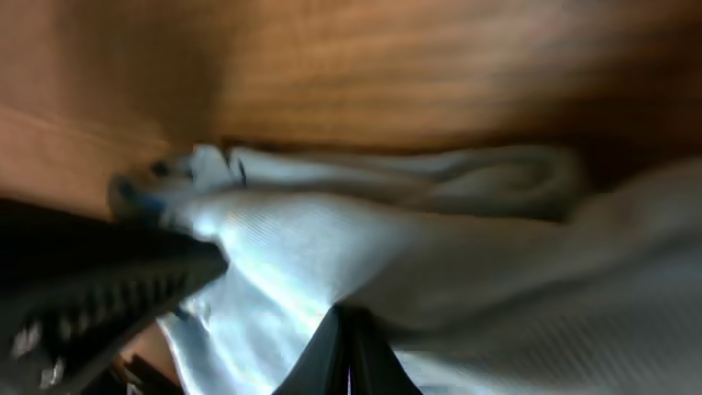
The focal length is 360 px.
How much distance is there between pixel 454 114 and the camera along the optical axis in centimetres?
9.5

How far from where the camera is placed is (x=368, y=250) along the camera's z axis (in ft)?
0.351

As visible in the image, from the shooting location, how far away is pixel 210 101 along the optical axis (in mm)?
145

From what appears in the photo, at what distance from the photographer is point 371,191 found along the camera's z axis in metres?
0.115

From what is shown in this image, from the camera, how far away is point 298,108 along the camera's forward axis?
0.122m

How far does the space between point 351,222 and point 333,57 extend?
0.163 feet

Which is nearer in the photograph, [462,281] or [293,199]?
[462,281]

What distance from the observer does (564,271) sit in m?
0.083

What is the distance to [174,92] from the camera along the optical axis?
0.155 meters

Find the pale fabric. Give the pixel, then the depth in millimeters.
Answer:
(439, 263), 98 millimeters

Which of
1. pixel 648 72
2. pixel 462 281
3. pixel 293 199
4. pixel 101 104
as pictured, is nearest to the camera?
pixel 648 72

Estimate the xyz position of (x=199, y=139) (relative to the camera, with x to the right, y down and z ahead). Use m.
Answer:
(-0.068, -0.026, 0.162)

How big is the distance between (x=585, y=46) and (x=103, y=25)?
0.614 ft

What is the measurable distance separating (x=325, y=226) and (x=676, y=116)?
0.292ft

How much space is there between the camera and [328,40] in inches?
4.09

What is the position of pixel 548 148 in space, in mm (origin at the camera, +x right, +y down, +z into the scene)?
(49, -11, 86)

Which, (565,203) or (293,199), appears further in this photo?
(293,199)
